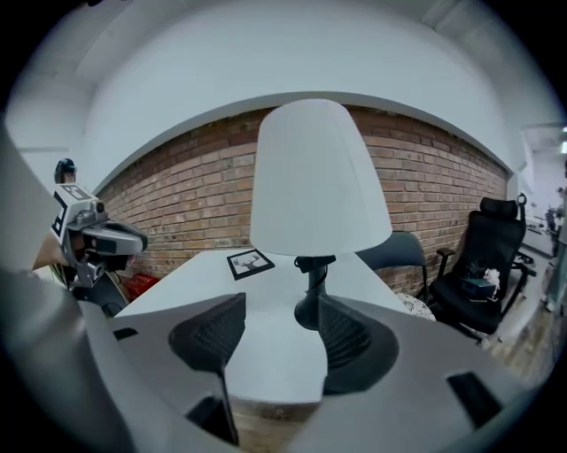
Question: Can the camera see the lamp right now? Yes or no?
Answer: Yes.

